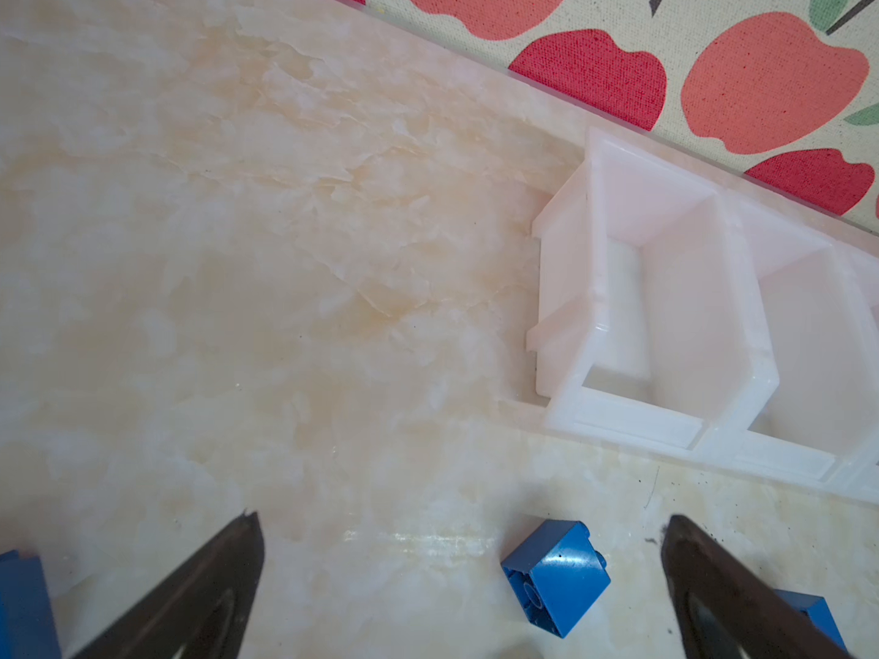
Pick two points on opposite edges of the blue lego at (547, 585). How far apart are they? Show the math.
Physical size: about 5.1 cm
Edge pixels: (523, 609), (590, 544)
Apparent size = sqrt((590 - 523)^2 + (609 - 544)^2) = 93 px
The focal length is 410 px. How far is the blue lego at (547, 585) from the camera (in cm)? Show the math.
Depth = focal length * physical size / apparent size = 410 * 5.1 / 93 = 22.5 cm
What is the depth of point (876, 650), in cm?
29.4
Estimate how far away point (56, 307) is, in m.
0.200
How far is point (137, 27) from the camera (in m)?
0.274
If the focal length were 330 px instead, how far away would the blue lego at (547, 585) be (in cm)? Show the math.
Depth = focal length * physical size / apparent size = 330 * 5.1 / 93 = 18.1 cm
